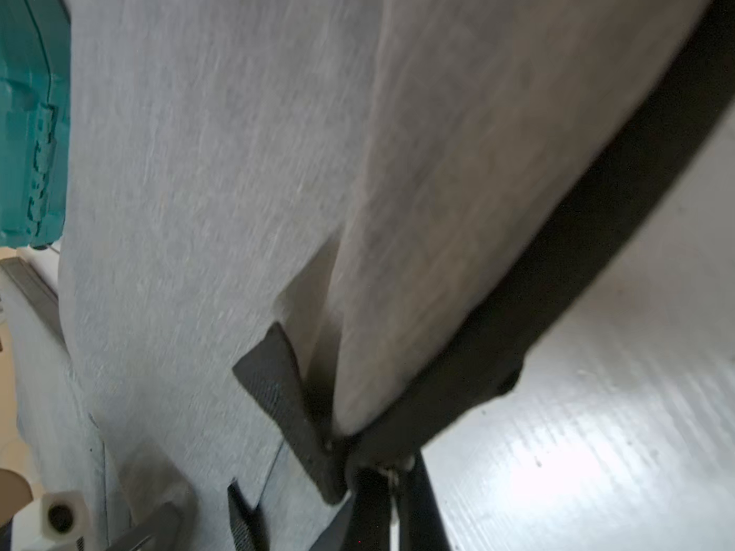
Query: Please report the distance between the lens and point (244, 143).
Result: It's 130 millimetres away.
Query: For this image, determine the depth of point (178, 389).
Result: Its depth is about 206 millimetres.
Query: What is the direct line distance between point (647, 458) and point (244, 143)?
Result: Around 164 millimetres.
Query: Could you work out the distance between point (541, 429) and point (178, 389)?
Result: Close to 187 millimetres.
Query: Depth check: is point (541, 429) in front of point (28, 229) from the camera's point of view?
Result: yes
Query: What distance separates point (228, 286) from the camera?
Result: Depth: 153 millimetres.
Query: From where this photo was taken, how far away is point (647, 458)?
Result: Somewhere near 106 millimetres.
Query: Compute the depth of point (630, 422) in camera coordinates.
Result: 107 millimetres.
